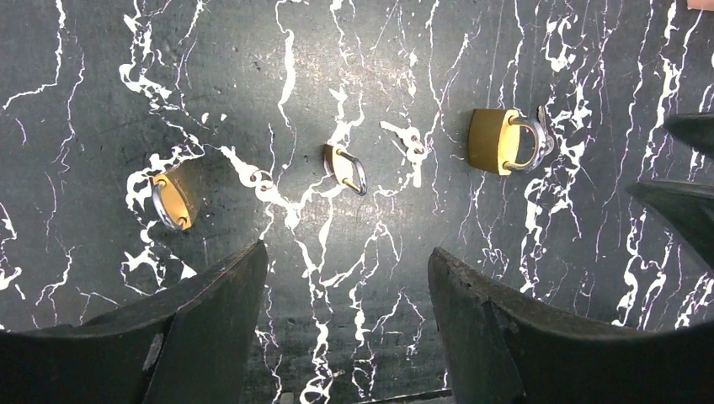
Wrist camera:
How far do the arm's fingertips sit from the brass padlock at (494, 130) in metres?
Answer: 0.176
